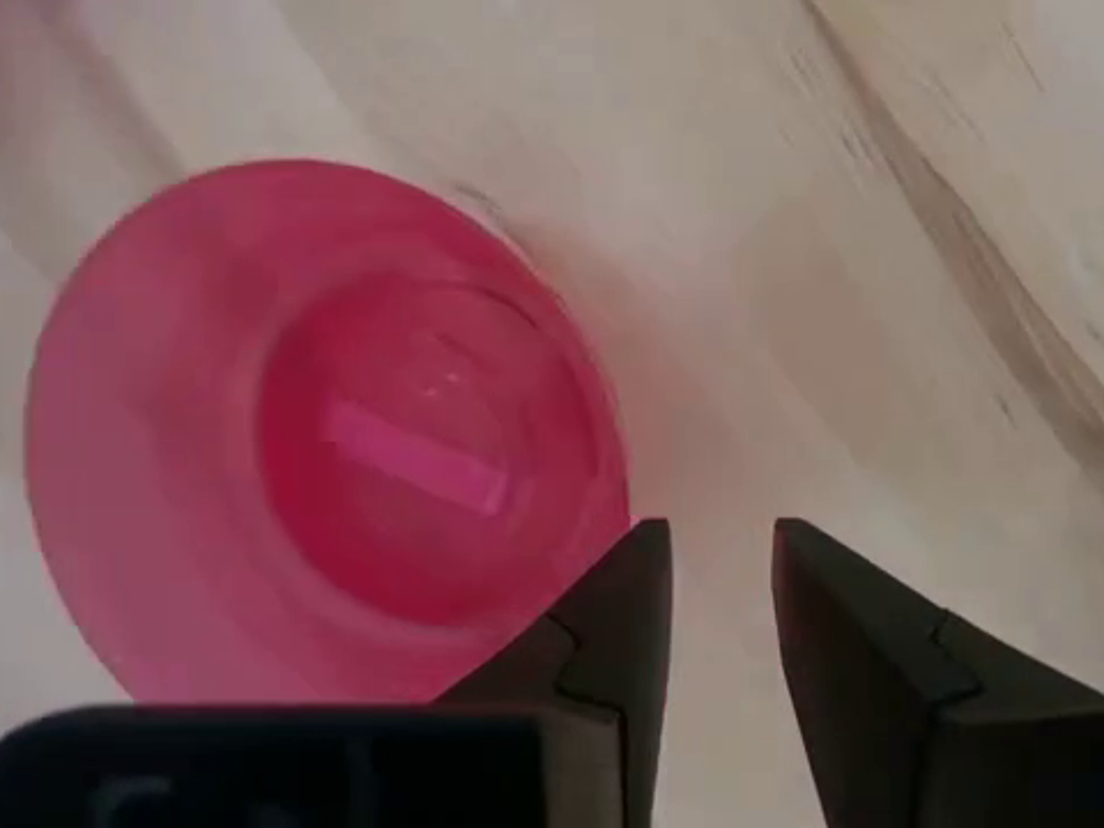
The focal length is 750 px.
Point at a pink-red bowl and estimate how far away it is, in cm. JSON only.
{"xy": [323, 438], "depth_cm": 17.7}
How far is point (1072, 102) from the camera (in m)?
0.143
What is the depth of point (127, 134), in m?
0.176
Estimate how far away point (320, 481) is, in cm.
18.0
